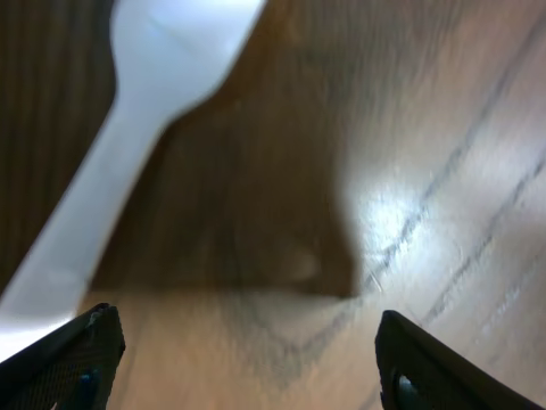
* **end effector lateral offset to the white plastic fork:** 1.5 centimetres to the left
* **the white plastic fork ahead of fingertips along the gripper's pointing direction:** 1.8 centimetres
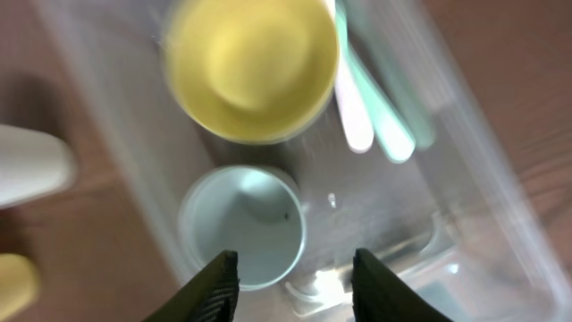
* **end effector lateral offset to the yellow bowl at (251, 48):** 3.0 centimetres to the left
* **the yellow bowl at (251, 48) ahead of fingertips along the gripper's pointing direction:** 18.5 centimetres
